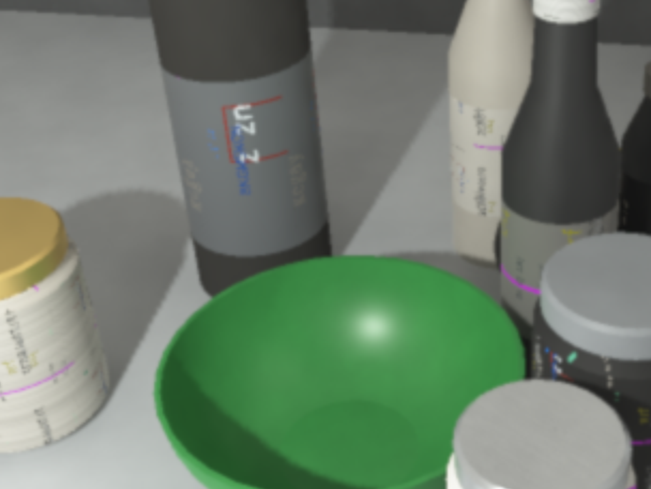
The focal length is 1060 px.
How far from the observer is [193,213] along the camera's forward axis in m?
0.648

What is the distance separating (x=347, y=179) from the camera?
78.9cm

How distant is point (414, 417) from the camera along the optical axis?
0.566 meters

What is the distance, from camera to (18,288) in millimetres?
529

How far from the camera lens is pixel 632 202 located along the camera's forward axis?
595 mm

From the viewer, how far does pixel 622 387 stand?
15.34 inches

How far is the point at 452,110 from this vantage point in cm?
63.8
